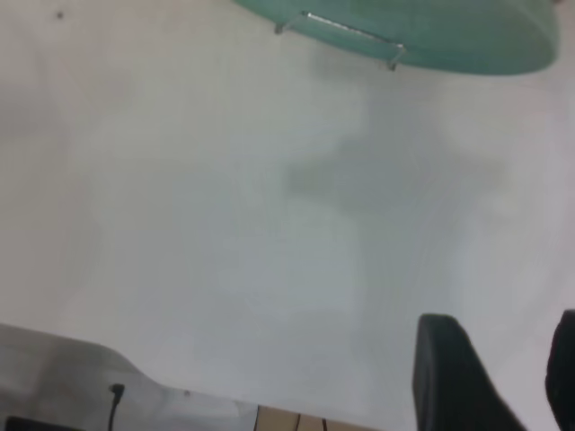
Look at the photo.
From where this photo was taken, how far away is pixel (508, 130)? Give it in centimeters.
Approximately 41.2 cm.
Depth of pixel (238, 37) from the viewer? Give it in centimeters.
Estimated at 39.9 cm.
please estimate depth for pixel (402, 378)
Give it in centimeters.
I'd estimate 45.5 cm.
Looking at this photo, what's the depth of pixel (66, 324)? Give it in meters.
The camera is 0.448 m from pixel (66, 324).
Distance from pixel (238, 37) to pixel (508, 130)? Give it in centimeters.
21.1 cm or so.
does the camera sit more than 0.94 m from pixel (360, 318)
No
